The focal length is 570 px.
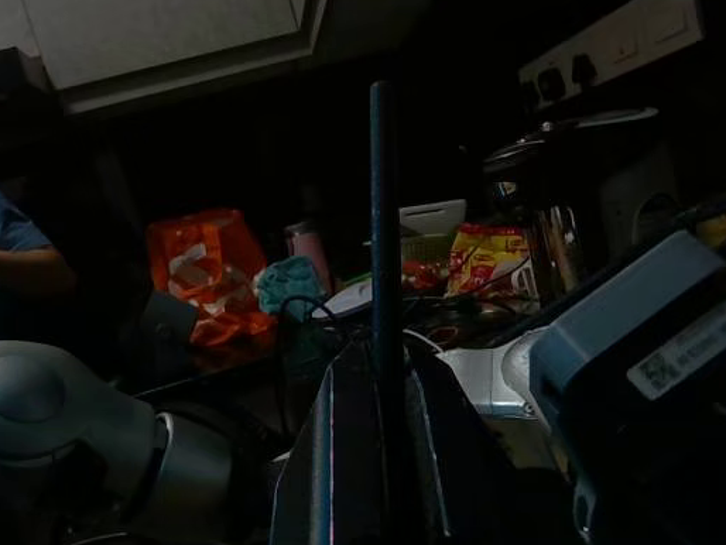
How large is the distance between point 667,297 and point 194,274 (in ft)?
3.260

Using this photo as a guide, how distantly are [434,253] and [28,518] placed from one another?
89.1cm

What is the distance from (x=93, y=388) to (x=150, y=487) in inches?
2.29

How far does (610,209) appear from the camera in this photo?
54.9 cm

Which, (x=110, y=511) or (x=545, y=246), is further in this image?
(x=545, y=246)

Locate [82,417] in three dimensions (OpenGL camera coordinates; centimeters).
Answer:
(-13.4, -6.9, -26.6)

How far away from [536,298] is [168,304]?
56.8 centimetres

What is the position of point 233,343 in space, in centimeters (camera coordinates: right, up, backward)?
(-23.7, -13.0, -104.2)

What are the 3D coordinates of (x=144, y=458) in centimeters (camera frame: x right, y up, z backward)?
(-11.1, -9.4, -28.6)

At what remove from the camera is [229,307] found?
3.498ft

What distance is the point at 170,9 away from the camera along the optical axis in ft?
3.046

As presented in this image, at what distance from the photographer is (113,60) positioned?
92.1 centimetres

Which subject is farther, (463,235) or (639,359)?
(463,235)

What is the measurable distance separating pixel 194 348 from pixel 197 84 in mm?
475

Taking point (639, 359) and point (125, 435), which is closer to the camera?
point (639, 359)

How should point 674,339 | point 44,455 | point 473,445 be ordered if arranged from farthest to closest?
point 44,455 → point 674,339 → point 473,445

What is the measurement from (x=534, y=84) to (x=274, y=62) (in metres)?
0.451

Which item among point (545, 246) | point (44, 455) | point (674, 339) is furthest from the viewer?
point (545, 246)

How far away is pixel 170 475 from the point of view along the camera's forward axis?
29.1 centimetres

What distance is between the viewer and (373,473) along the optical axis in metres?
0.069

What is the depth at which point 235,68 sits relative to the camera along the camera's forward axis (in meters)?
0.995

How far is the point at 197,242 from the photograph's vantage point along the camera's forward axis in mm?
1055

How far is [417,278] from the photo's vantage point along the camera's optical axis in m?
1.065
